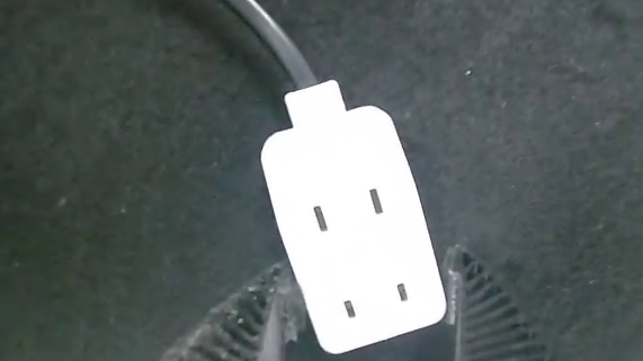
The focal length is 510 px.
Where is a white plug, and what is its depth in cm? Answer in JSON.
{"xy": [341, 184], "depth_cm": 11.0}
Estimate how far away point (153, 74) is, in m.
0.119
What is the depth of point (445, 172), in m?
0.132
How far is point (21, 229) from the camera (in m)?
0.119
